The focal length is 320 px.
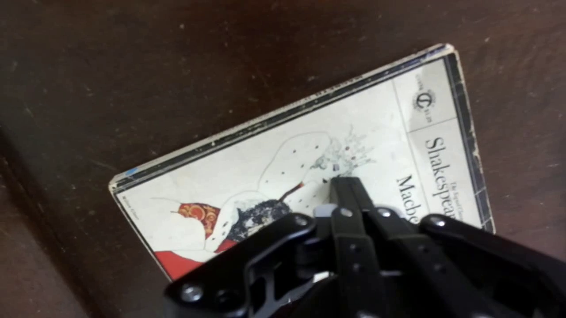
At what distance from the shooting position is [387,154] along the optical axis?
17.8 centimetres

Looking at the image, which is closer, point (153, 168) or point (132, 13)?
point (132, 13)

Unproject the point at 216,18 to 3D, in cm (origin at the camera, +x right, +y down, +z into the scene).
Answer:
(-3.2, -6.6, 15.1)

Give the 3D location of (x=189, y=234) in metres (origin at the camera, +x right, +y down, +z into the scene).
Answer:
(-0.056, 0.043, 0.188)

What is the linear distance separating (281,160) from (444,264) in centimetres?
10.1

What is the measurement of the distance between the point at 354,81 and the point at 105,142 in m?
0.132

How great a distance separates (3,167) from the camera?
0.537 feet

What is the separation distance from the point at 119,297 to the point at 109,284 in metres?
0.012

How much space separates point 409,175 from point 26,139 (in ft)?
0.661

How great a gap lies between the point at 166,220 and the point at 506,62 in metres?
0.203

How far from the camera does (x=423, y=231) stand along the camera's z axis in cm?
11.8

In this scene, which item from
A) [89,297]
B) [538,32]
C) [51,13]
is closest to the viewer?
[51,13]

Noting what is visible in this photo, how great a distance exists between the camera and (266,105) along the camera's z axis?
0.549 feet

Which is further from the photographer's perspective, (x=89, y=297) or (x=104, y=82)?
(x=89, y=297)

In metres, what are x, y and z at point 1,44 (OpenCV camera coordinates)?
(-0.129, -0.053, 0.147)

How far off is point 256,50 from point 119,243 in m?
0.134

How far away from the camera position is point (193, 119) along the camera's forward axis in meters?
0.167

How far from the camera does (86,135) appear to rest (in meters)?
0.165

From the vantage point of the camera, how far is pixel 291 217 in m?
0.120

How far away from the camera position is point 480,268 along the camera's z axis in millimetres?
106

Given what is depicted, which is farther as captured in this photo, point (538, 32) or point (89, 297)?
point (89, 297)

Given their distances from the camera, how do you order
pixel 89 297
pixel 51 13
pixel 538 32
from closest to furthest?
pixel 51 13, pixel 538 32, pixel 89 297

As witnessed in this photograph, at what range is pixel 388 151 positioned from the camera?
0.582ft
